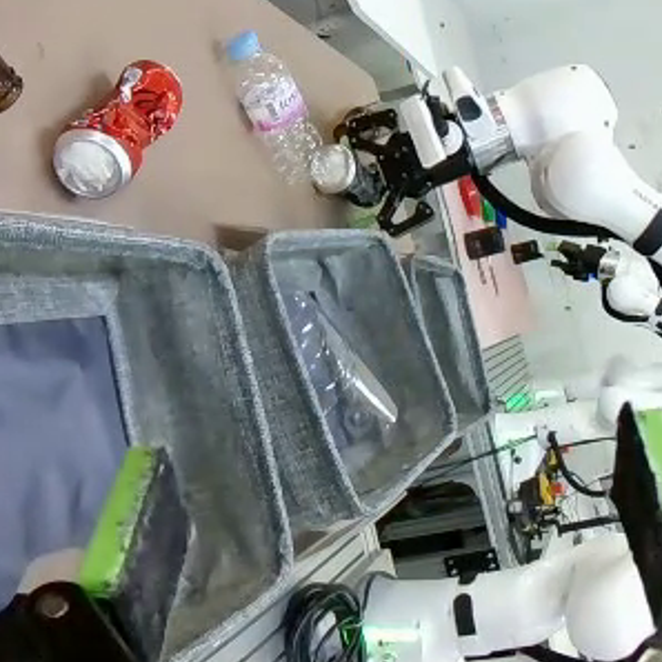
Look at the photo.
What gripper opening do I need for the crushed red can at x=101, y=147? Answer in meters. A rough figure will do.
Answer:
0.04 meters.
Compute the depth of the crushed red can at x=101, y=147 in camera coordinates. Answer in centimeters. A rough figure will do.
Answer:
48 centimeters.
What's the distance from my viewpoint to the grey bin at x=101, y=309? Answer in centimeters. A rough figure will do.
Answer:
50 centimeters.
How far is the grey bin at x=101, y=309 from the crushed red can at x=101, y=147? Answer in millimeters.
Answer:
104 millimeters.
